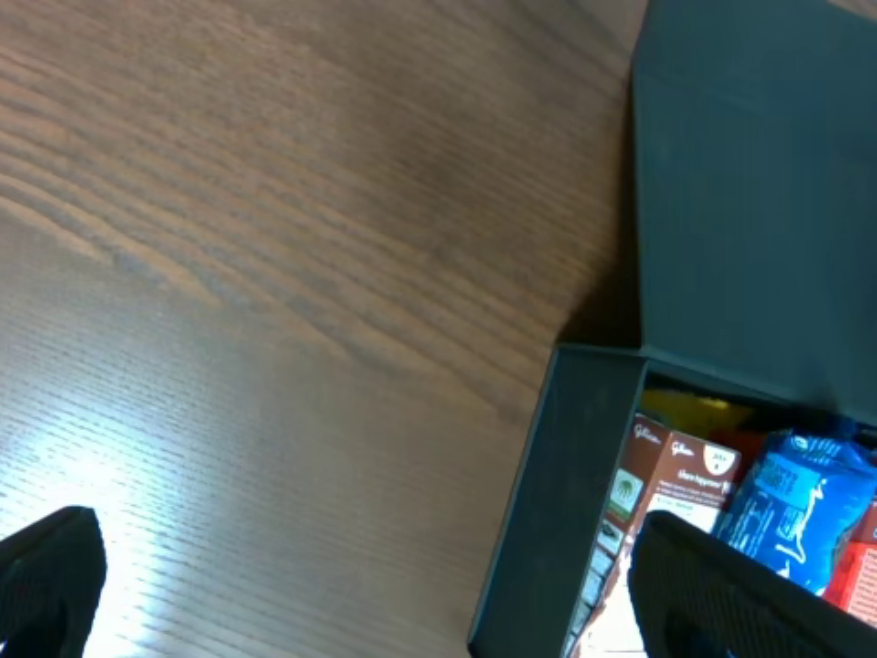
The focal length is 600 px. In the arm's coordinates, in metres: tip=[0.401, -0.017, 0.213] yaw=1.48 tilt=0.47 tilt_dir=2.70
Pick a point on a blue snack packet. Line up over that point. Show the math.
Blue snack packet: at (810, 485)
Spot straight below the gripper: (289, 384)
Gap right in the picture ≈ 0.227 m
Gap up in the picture ≈ -0.037 m
Picture right, in the arm's axes = (cos(yaw), sin(yaw)) = (cos(1.48), sin(1.48)) = (0.091, 0.996)
Picture up, in the arm's axes = (-sin(yaw), cos(yaw)) = (-0.996, 0.091)
Move = gap right × picture right + gap up × picture up = 0.227 × (0.091, 0.996) + (-0.037) × (-0.996, 0.091) = (0.058, 0.223) m
New position = tip + move = (0.401, -0.017) + (0.058, 0.223) = (0.459, 0.206) m
Length of the move = √(0.058² + 0.223²) = 0.230 m
Already lined up (within 0.02 m)? 0.230 ≥ 0.02, so no
